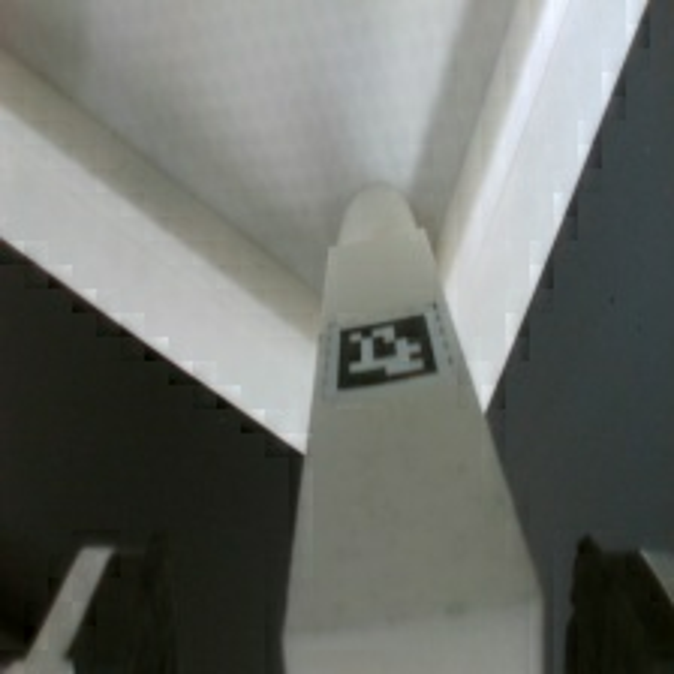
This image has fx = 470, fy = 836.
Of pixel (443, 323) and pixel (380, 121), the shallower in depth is pixel (443, 323).
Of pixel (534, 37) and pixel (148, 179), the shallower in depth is pixel (534, 37).
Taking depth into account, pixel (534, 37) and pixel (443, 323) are 7.0 centimetres apart.
